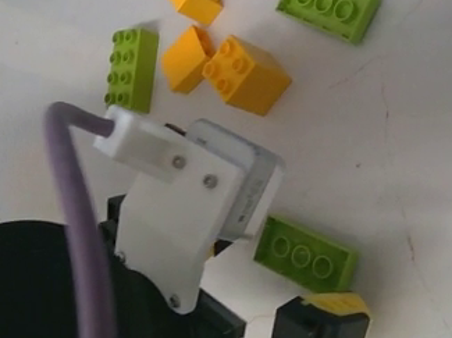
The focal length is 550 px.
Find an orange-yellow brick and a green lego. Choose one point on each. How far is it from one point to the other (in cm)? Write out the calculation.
Orange-yellow brick: pixel (248, 77), depth ≈ 32.6 cm
Green lego: pixel (134, 59), depth ≈ 41.9 cm
Difference across the image ≈ 10.1 cm
Depth difference = 41.9 - 32.6 = 9.3 cm
Total distance = √(difference across the image² + depth difference²) = √(10.1² + 9.3²) = 13.7 cm
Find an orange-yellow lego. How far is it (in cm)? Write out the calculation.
Position in the image: (182, 63)
Opposite edges: (168, 80), (210, 39)
Apparent span = √((210 - 168)² + (80 - 39)²) = 59 px
Actual span ≈ 4.2 cm
Distance = focal length × actual span / apparent span = 550 × 4.2 / 59 = 39.2 cm
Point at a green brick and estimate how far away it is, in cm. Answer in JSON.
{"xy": [328, 3], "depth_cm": 33.0}
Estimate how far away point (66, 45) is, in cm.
50.9
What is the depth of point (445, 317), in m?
0.28
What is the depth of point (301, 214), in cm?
34.1
